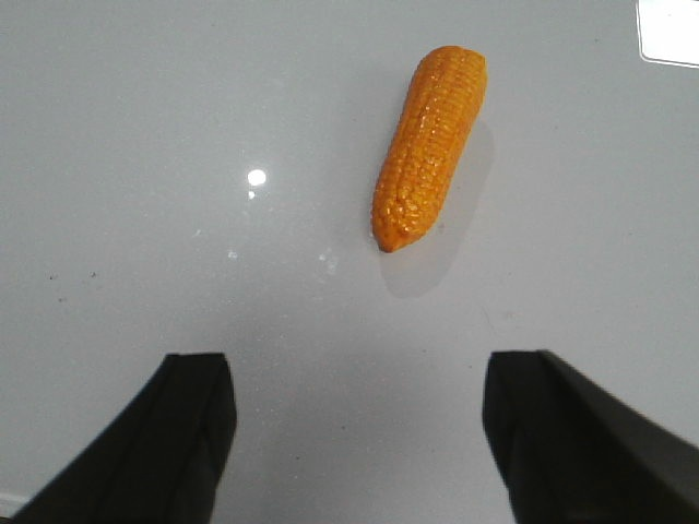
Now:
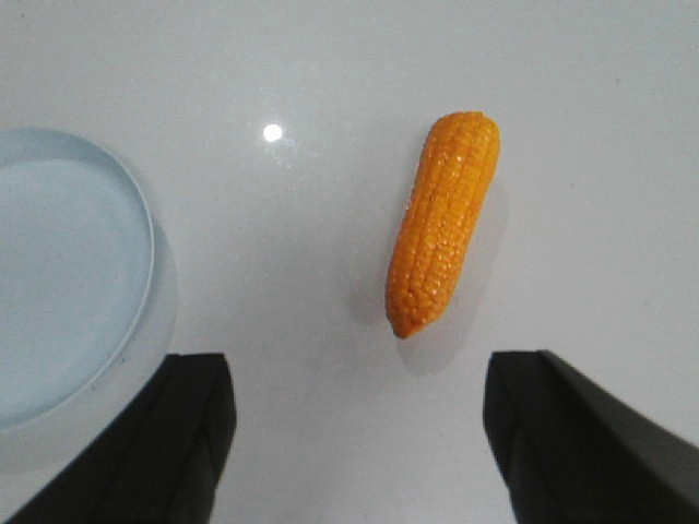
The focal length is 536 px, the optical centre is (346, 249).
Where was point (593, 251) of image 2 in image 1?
[577, 187]
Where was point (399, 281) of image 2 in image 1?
[386, 192]
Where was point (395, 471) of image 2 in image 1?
[377, 388]
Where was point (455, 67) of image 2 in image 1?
[443, 23]
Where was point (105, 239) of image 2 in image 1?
[84, 159]
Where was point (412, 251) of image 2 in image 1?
[400, 164]
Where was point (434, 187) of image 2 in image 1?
[422, 107]
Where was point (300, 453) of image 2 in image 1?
[277, 369]
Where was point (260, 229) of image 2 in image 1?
[245, 157]
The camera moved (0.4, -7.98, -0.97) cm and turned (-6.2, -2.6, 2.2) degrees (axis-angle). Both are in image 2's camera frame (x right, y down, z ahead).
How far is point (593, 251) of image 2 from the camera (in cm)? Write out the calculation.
In image 1: (577, 187)
Lens distortion: small
With the camera's turn undone = (577, 187) rotated by (6.2, 2.6, -2.2) degrees = (608, 116)
Shift in y = 116 - 251 = -135 px
Pixels from centre = 116 - 249 = -133 px
Depth = (focal length × move down - pixels from centre × move ahead) / shift = (536 × (-7.98) - (-133) × (-0.97)) / (-135) = (-4277.28 - 129.01) / (-135) = -4406.29 / (-135) = 32.6 cm
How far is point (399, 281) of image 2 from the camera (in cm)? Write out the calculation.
In image 1: (386, 192)
Lens distortion: small
With the camera's turn undone = (386, 192) rotated by (6.2, 2.6, -2.2) degrees = (408, 130)
Shift in y = 130 - 281 = -151 px
Pixels from centre = 130 - 249 = -119 px
Depth = (focal length × move down - pixels from centre × move ahead) / shift = (536 × (-7.98) - (-119) × (-0.97)) / (-151) = (-4277.28 - 115.43) / (-151) = -4392.71 / (-151) = 29.1 cm
